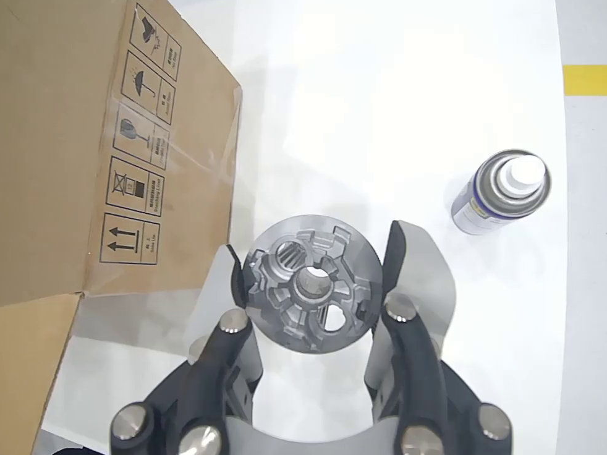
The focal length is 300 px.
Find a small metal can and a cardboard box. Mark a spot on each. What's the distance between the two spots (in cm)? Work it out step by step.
Small metal can: pixel (509, 185), depth: about 17.7 cm
Cardboard box: pixel (89, 122), depth: about 17.8 cm
Gap in the image plane: about 26.2 cm
Depth gap = 17.8 - 17.7 = 0.1 cm
Total distance = sqrt(gap in the image plane^2 + depth gap^2) = sqrt(26.2^2 + 0.1^2) = 26.2 cm
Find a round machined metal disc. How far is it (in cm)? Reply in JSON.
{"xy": [339, 285], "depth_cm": 11.3}
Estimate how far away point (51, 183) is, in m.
0.159
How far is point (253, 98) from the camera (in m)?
0.343
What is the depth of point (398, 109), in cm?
30.0
